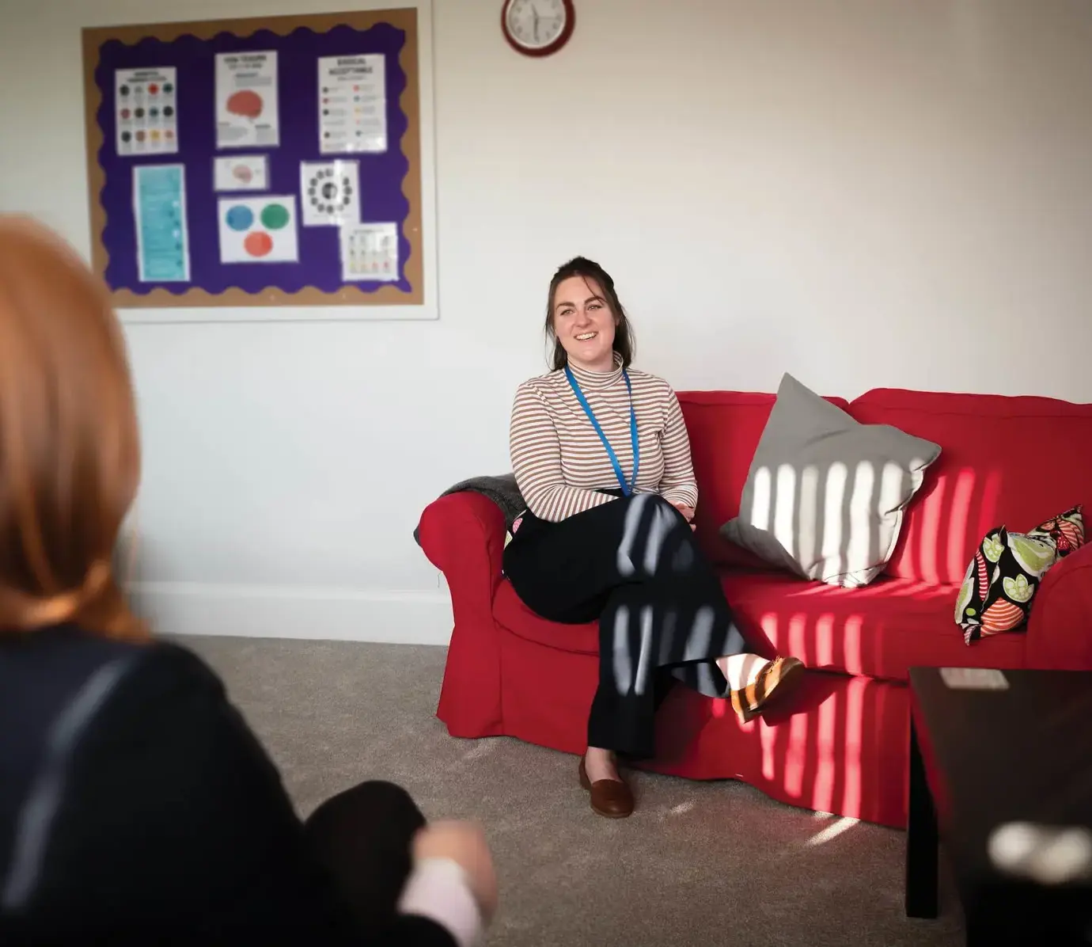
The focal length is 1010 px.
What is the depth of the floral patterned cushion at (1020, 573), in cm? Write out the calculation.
Opposite edges: (1060, 513), (967, 644)
True size ≈ 30.7 cm
Apparent size = sqrt((1060 - 967)^2 + (644 - 513)^2) = 161 px
Distance = focal length * true size / apparent size = 1010 * 30.7 / 161 = 192.6 cm
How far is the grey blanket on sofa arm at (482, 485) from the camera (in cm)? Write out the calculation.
Opposite edges: (415, 528), (524, 511)
True size ≈ 28.8 cm
Apparent size = sqrt((524 - 415)^2 + (528 - 511)^2) = 110 px
Distance = focal length * true size / apparent size = 1010 * 28.8 / 110 = 264.4 cm
